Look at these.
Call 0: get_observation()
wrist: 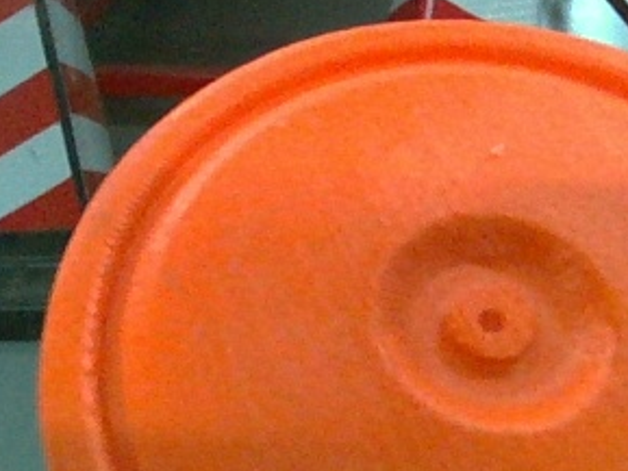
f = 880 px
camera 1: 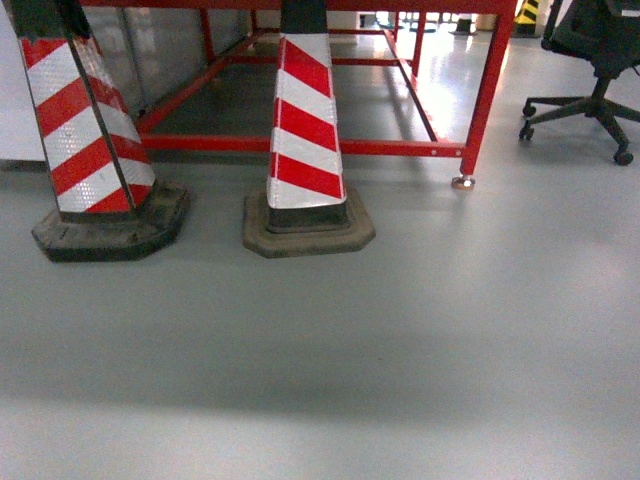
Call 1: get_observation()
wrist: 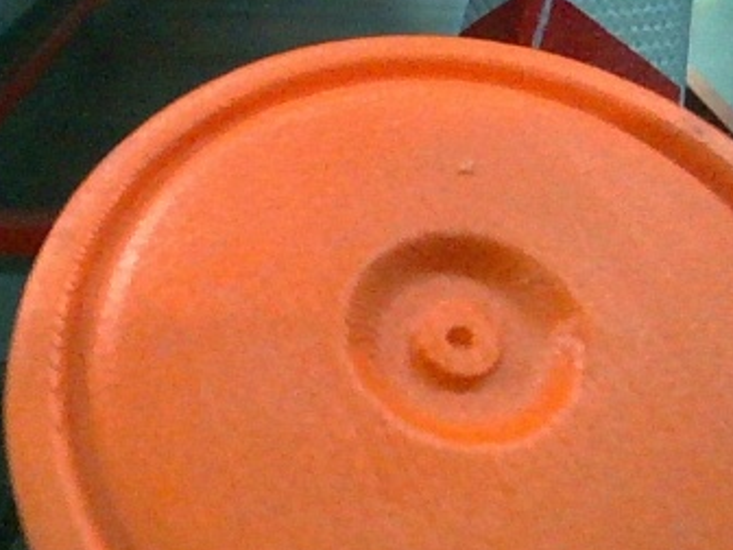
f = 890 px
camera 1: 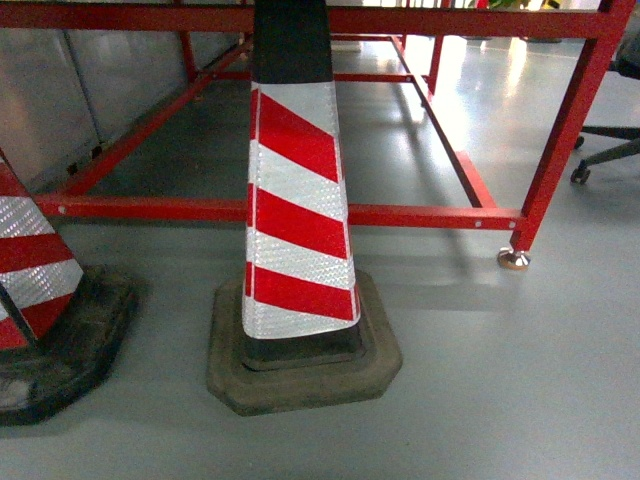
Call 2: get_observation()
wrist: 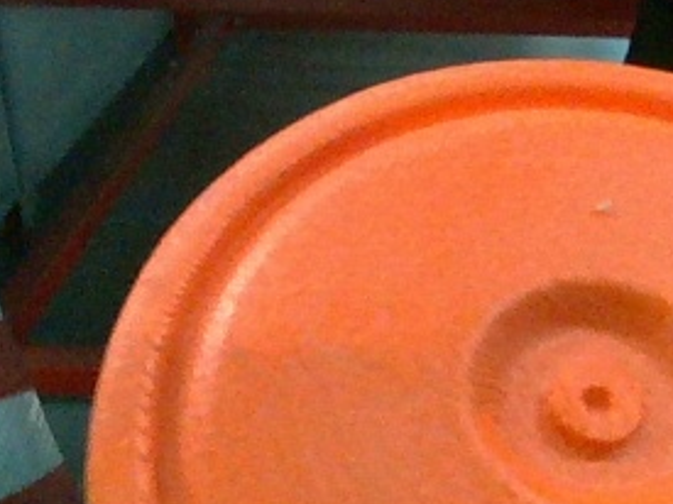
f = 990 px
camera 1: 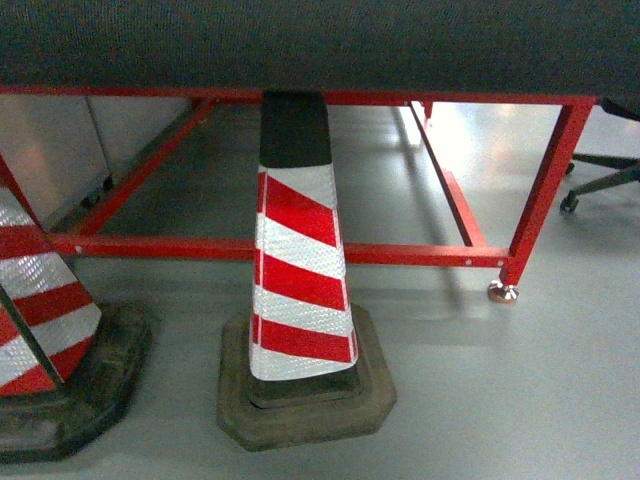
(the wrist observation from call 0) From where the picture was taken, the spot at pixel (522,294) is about 3.0 inches away.
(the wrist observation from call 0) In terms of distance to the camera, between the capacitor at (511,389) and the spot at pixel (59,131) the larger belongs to the spot at pixel (59,131).
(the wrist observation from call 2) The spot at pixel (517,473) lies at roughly 2.5 inches from the camera.
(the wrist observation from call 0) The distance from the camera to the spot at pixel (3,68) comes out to 37.6 inches.
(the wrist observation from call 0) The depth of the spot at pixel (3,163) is 39.3 inches.
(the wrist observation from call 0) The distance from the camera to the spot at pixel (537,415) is 2.9 inches.
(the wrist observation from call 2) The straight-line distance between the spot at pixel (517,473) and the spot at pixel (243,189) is 1.0 inches.
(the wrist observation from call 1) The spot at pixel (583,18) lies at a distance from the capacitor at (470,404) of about 20.7 inches.
